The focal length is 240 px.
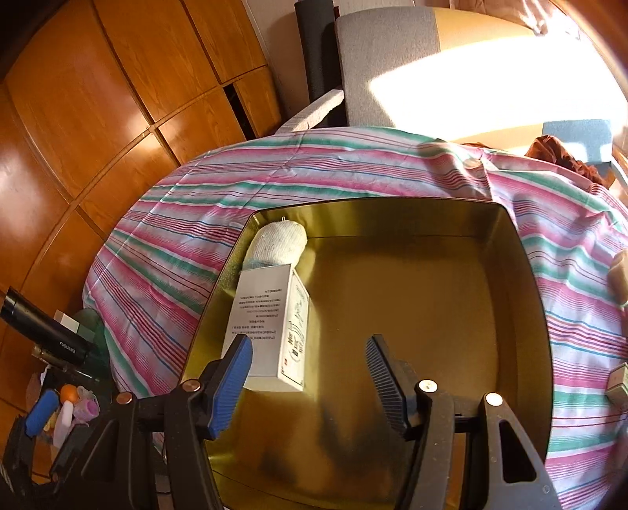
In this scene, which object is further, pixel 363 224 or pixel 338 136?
pixel 338 136

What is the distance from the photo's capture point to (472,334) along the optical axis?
17.0 centimetres

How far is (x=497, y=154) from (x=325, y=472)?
0.568 metres

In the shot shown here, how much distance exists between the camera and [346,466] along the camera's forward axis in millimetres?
141

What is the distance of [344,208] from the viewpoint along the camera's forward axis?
238 millimetres

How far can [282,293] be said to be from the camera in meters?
0.184

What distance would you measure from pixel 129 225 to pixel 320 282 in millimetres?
584

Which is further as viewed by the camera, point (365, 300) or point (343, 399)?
point (365, 300)

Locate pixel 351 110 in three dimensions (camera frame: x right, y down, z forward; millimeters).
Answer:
(165, -636, 767)

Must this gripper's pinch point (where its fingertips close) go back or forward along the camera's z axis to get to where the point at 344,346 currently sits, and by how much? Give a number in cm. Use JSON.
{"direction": "forward", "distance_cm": 7.2}

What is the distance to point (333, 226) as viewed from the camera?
26.3 cm

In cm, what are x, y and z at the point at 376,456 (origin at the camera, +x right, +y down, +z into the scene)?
(5.2, 13.9, 14.0)

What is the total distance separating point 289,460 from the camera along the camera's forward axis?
6.03 inches

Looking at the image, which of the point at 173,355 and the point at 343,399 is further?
the point at 173,355

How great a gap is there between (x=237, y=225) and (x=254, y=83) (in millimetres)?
1007

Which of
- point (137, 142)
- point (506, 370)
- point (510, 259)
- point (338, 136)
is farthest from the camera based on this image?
point (137, 142)

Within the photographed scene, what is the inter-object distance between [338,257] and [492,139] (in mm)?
806

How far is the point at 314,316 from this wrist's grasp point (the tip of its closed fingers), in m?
0.096

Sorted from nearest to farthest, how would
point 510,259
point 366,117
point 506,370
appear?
point 506,370, point 510,259, point 366,117

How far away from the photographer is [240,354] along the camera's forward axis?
0.334ft

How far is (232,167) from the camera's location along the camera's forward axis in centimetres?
48.0

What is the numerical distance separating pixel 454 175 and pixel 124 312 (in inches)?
21.56

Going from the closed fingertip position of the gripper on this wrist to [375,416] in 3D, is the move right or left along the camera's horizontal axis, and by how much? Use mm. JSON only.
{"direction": "right", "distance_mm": 51}

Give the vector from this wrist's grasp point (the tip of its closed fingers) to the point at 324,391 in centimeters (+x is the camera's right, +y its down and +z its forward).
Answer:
(1.2, 6.1, 5.3)

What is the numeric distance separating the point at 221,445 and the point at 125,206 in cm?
79.5

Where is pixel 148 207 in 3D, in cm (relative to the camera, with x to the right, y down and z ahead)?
(-43.2, -17.9, 52.8)

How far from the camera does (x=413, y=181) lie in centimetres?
29.6
